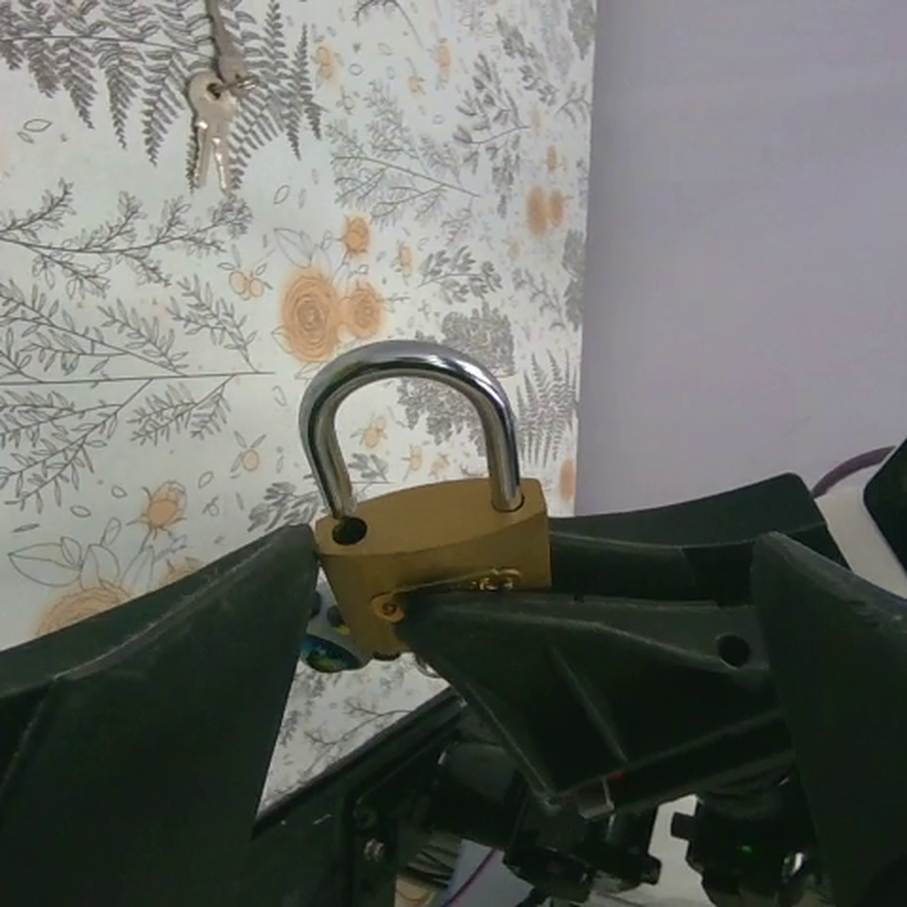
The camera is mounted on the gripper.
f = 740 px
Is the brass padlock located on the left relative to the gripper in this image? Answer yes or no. yes
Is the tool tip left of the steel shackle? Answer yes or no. no
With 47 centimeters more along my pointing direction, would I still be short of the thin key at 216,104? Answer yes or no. no
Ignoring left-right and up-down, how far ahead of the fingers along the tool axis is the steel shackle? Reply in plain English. In the pointing direction, the distance still to close between the jaws and the steel shackle is 1 centimeter.
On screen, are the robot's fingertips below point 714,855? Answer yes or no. No.
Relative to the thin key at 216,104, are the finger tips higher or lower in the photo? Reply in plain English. In the photo, the finger tips appear lower than the thin key at 216,104.
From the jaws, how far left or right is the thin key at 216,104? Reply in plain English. For the fingers to line up with the thin key at 216,104, the hand should shift 13 centimeters to the left.
